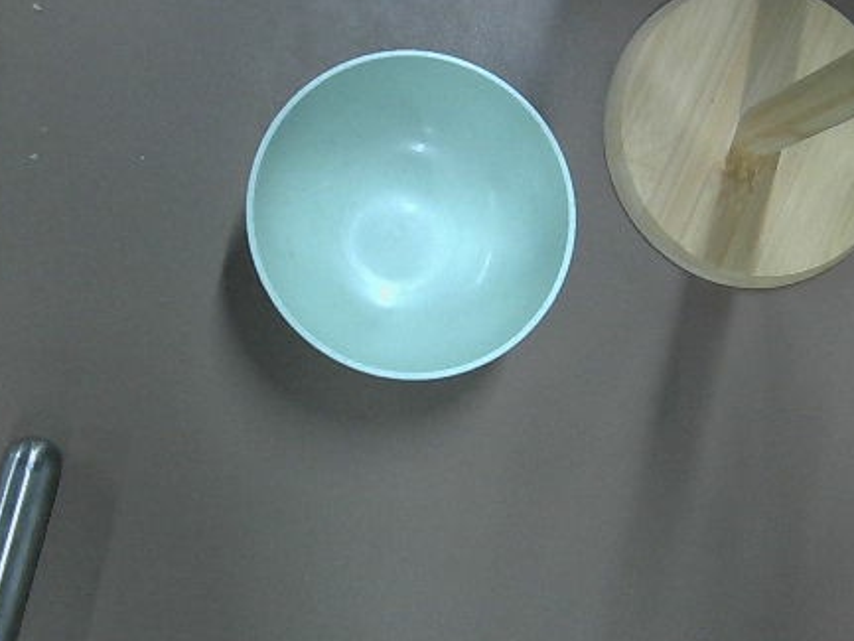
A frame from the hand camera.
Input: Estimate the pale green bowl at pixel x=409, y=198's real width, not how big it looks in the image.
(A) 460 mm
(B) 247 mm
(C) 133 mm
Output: (C) 133 mm
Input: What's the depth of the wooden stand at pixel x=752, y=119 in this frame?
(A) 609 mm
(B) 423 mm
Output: (B) 423 mm
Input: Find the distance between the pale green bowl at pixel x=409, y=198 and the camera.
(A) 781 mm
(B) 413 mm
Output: (B) 413 mm
